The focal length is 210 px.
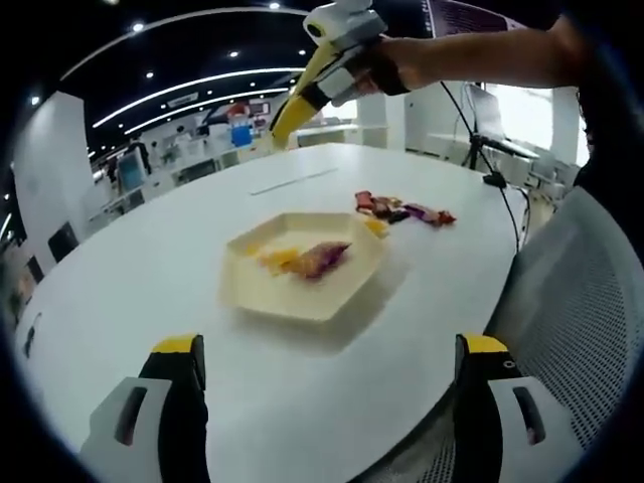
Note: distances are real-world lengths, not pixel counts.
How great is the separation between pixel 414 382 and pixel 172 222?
0.63 m

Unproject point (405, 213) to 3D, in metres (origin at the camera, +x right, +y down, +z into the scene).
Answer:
(0.138, -0.058, 0.371)

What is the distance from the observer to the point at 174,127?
4259 millimetres

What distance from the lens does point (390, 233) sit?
1.089 feet

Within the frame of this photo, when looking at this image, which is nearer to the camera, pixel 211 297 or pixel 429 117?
pixel 211 297

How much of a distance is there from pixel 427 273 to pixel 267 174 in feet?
2.19

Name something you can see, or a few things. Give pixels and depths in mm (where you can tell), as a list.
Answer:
- purple-wrapped snack (322,258): 256 mm
- orange packet (272,259): 289 mm
- cream hexagonal tray (342,302)
- grey mesh chair (584,322)

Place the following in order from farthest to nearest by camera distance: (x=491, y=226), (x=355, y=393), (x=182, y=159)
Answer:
(x=182, y=159) → (x=491, y=226) → (x=355, y=393)

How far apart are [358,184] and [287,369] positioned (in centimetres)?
47.9

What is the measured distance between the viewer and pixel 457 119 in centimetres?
324.1

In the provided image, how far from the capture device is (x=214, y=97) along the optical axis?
449.0cm

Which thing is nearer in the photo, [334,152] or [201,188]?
[201,188]

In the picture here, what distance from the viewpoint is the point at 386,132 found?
12.225ft

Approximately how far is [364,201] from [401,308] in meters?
0.25

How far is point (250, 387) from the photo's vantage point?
146mm

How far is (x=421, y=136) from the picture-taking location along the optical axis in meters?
4.20

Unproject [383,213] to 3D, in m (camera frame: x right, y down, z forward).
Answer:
(0.098, -0.057, 0.372)

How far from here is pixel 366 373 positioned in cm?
15.5
